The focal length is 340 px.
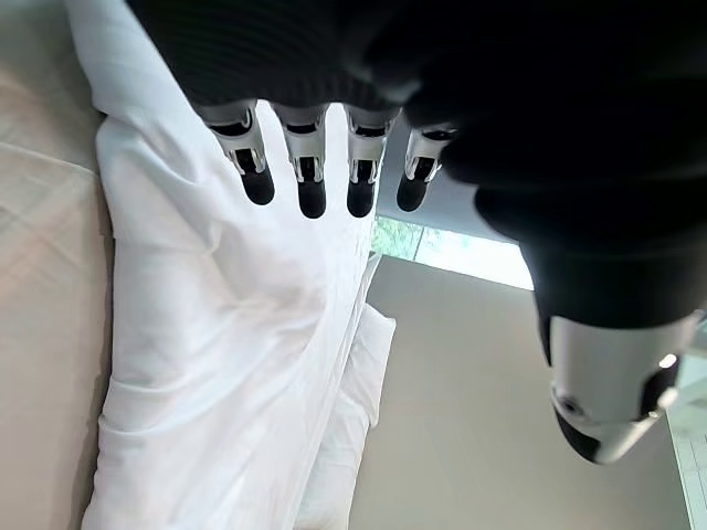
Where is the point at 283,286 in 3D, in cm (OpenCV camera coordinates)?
(-9.2, 0.3, 41.0)

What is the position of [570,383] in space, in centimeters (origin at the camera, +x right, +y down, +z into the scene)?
(5.7, 2.7, 9.5)

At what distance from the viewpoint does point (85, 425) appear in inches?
10.75

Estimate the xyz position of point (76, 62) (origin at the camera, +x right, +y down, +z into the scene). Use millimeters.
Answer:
(-191, -149, 231)

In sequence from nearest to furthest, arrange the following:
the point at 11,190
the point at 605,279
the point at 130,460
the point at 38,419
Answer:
the point at 605,279
the point at 11,190
the point at 38,419
the point at 130,460

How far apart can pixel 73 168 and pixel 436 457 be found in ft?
4.332

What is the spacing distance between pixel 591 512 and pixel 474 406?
0.500 m

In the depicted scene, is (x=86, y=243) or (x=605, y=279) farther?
(x=86, y=243)

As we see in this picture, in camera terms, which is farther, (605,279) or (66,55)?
(66,55)

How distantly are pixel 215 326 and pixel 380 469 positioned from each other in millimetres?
1074

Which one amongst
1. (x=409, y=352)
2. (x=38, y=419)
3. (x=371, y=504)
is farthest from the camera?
(x=409, y=352)

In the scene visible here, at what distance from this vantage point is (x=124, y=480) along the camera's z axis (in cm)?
27.8

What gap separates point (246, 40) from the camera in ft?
0.203

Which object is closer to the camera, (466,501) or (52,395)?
(52,395)

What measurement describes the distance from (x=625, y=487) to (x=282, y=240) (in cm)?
160.7

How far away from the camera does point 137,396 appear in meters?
0.274

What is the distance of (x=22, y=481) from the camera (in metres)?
0.230

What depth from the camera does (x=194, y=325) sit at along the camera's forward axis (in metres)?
0.307

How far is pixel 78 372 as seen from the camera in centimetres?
25.9

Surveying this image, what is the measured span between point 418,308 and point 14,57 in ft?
5.075

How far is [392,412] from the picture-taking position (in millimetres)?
1321

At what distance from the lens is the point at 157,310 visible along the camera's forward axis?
0.274 m
